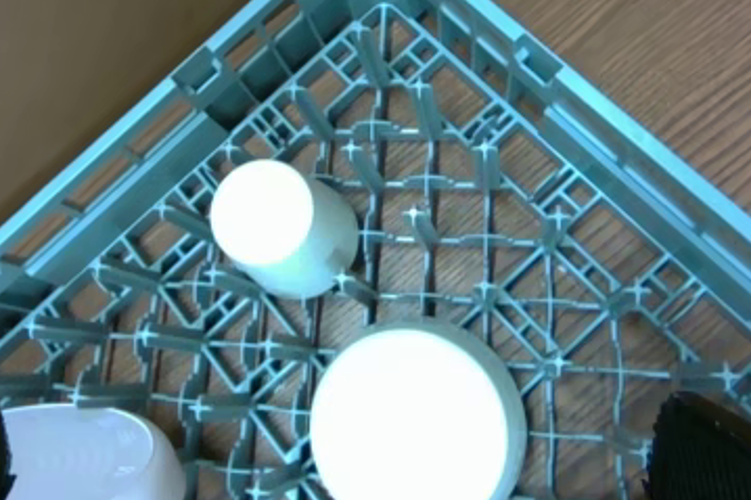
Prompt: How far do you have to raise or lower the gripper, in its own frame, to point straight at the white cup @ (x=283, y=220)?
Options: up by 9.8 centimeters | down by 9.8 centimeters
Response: down by 9.8 centimeters

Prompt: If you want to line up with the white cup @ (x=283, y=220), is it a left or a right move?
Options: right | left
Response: left

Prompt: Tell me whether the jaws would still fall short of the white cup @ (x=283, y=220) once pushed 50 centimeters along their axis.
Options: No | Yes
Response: No

